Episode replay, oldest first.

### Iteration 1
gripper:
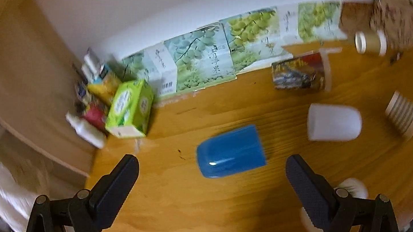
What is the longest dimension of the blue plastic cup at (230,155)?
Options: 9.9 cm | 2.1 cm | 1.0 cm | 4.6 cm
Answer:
9.9 cm

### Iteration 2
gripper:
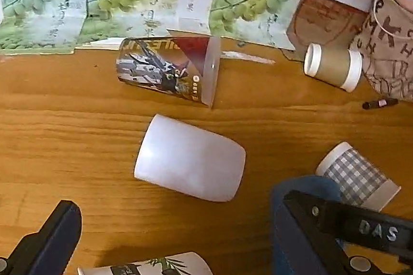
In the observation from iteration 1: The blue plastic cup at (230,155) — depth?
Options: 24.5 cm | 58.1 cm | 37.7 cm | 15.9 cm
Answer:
24.5 cm
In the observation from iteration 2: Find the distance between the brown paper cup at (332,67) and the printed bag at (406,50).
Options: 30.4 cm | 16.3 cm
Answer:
16.3 cm
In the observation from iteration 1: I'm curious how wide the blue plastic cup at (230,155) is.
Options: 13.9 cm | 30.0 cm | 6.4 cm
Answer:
6.4 cm
